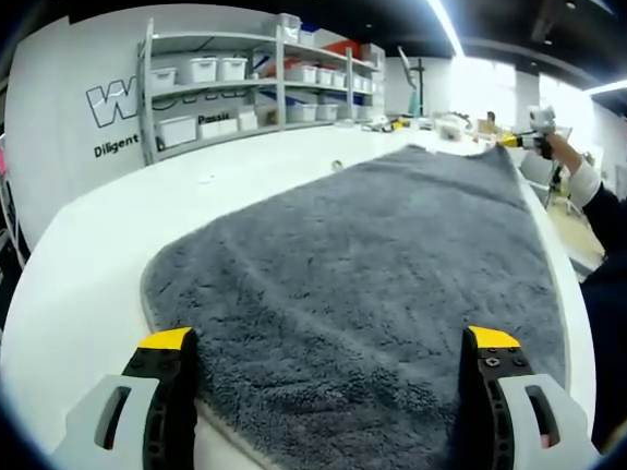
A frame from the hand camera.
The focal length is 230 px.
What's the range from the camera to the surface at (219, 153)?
Approximately 0.708 meters
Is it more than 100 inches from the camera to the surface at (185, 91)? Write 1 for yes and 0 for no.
0
